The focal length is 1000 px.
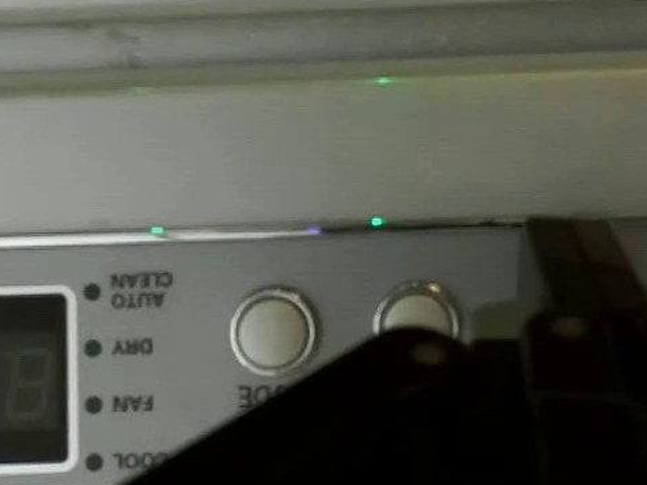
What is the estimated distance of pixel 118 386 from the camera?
182 millimetres

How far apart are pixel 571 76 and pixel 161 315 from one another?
86mm

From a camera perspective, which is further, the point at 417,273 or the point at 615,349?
the point at 417,273

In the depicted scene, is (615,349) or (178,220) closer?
(615,349)

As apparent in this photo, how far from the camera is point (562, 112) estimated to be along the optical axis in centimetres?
17.7

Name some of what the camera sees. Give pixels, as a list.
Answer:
- white button [417, 310]

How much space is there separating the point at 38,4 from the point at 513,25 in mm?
91

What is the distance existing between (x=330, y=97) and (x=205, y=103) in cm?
2.3

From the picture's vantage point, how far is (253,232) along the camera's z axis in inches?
7.12

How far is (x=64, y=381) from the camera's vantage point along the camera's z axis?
18.3cm

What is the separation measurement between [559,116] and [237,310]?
68mm

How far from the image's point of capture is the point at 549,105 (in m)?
0.177

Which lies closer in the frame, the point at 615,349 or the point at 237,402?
the point at 615,349

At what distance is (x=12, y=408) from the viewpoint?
0.184m

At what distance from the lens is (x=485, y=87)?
0.584 ft

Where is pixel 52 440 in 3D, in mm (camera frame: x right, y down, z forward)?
(-48, 35, 183)

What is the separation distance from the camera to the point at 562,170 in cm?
17.7

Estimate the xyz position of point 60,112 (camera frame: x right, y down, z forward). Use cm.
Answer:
(-4.8, -2.4, 18.4)
